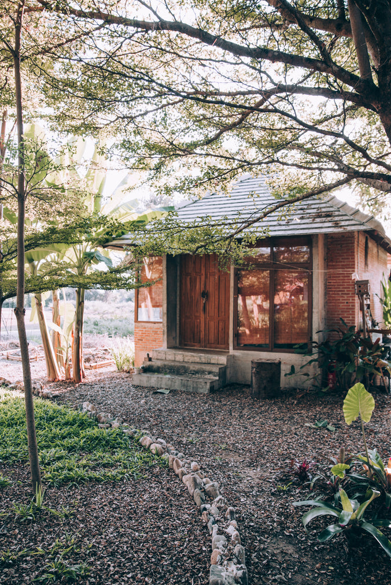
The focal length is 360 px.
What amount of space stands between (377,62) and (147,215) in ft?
21.7

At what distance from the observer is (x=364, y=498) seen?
128 inches

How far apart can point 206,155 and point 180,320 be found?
6.44 metres

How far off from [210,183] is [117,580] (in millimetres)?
4224

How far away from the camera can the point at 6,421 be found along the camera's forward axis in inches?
219

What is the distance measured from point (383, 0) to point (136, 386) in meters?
7.97

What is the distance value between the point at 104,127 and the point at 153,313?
6.70 meters

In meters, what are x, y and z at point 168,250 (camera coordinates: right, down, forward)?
(-0.42, -0.64, 5.41)

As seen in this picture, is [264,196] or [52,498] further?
[264,196]

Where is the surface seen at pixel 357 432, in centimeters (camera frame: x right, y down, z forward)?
(243, 210, 537)

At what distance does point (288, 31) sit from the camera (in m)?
3.86

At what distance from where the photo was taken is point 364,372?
23.5 feet

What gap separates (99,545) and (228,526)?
3.46ft

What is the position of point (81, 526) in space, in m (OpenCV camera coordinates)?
(-0.97, 1.99, 3.08)

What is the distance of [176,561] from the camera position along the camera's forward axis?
270cm

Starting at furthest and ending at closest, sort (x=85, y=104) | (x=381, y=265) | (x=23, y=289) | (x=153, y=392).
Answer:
(x=381, y=265) > (x=153, y=392) > (x=85, y=104) > (x=23, y=289)

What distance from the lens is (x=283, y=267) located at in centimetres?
835

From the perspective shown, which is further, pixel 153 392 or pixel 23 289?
pixel 153 392

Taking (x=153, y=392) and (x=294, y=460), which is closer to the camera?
(x=294, y=460)

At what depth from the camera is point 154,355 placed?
369 inches

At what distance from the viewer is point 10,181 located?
5177mm

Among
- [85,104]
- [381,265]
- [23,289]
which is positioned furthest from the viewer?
[381,265]

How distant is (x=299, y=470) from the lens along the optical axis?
3.98 meters
